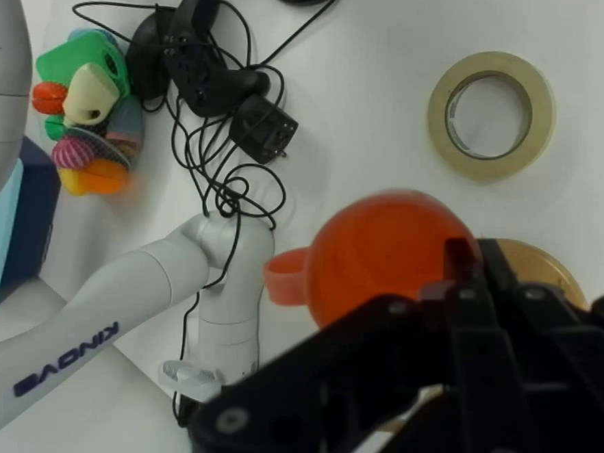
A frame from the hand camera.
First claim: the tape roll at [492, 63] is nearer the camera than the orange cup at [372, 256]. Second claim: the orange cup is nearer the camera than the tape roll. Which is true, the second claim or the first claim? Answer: the second claim
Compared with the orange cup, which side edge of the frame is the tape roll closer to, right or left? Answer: right
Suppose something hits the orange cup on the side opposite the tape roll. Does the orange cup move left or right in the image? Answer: right
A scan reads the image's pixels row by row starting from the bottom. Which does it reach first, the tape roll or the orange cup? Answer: the orange cup
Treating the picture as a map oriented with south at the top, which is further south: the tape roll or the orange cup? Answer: the tape roll
